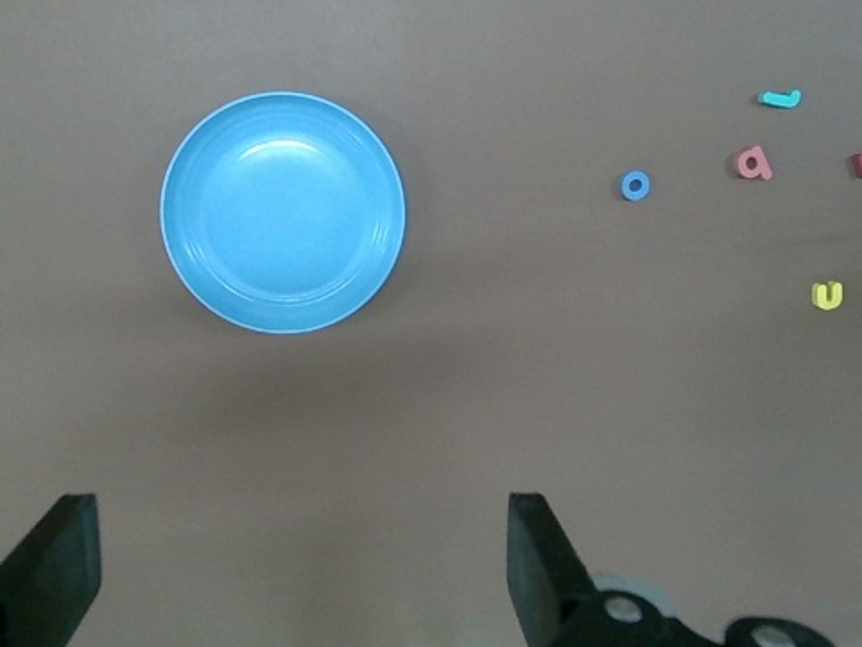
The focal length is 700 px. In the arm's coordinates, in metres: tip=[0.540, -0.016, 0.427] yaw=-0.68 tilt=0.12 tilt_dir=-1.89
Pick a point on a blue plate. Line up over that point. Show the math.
Blue plate: pixel (285, 212)
Spot straight below the gripper: (315, 220)
Error right in the picture ≈ -0.024 m
Error up in the picture ≈ 0.008 m
Picture right, in the arm's axes = (cos(yaw), sin(yaw)) = (cos(-0.68), sin(-0.68)) = (0.778, -0.629)
Picture up, in the arm's axes = (-sin(yaw), cos(yaw)) = (0.629, 0.778)
Move = error right × picture right + error up × picture up = -0.024 × (0.778, -0.629) + 0.008 × (0.629, 0.778) = (-0.014, 0.021) m
Goal = tip + move = (0.540, -0.016) + (-0.014, 0.021) = (0.526, 0.005) m
Length of the move = √((-0.014)² + 0.021²) = 0.025 m
Lined up to begin with (within 0.02 m)? 0.025 ≥ 0.02, so no
